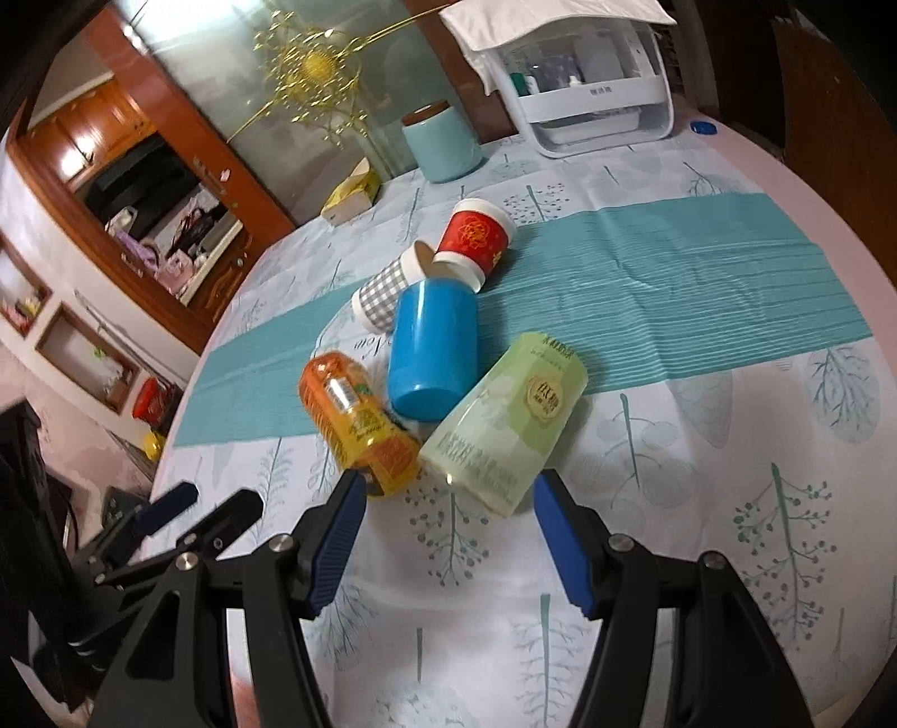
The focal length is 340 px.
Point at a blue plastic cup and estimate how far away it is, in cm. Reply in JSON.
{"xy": [434, 335], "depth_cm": 24.1}
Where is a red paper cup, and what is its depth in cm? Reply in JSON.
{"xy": [477, 233], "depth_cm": 29.2}
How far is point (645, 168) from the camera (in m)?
0.33
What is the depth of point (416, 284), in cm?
26.9
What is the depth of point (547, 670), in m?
0.14
